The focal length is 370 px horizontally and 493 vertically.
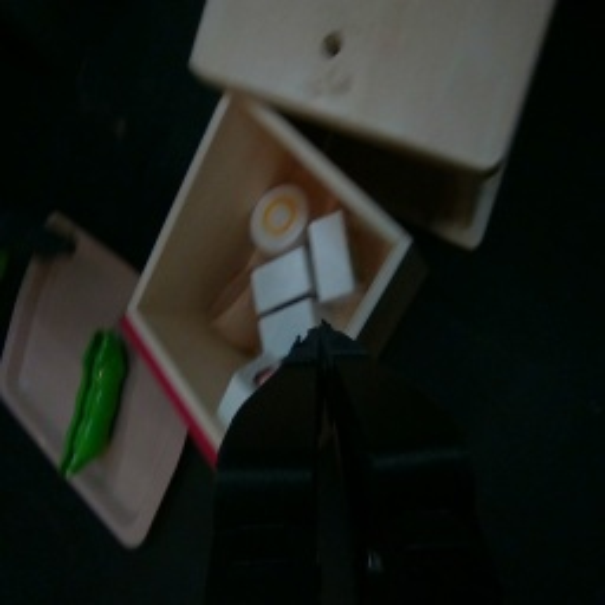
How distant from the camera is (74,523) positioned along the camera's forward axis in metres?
0.324

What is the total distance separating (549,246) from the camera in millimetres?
212

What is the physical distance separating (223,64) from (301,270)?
0.093 meters

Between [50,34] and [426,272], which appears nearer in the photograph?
[426,272]

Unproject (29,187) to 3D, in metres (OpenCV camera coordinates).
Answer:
(-0.302, -0.093, 0.403)

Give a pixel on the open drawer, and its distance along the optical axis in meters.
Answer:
(194, 256), 0.231 meters

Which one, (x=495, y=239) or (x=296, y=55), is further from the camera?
(x=495, y=239)

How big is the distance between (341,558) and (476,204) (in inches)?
7.45

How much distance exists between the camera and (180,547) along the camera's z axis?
0.281m

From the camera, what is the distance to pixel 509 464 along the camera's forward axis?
8.16 inches

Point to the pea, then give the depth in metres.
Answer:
(100, 398), 0.299 metres

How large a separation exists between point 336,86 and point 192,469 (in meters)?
0.230

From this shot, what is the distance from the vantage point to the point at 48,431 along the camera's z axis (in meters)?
0.345

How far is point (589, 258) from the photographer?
0.204 m

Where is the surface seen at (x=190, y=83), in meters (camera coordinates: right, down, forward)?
(-0.102, -0.145, 0.329)

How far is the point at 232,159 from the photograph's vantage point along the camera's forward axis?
0.715 feet

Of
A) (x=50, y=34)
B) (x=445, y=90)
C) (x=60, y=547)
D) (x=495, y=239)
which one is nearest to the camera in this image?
(x=445, y=90)

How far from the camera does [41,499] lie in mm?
343
